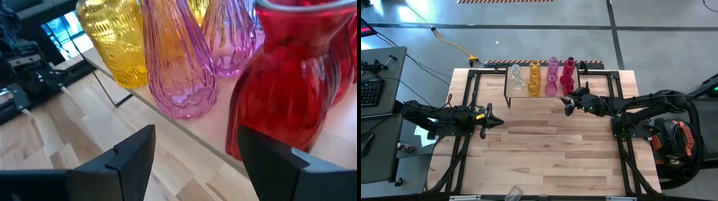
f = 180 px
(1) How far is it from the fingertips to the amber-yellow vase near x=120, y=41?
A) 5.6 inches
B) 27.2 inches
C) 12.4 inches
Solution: A
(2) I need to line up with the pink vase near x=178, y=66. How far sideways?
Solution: left by 0.5 inches
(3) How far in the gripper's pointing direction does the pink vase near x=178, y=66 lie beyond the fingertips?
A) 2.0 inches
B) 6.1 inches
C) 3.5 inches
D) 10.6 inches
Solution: A
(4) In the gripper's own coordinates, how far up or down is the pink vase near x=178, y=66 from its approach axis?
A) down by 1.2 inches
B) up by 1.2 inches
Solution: B
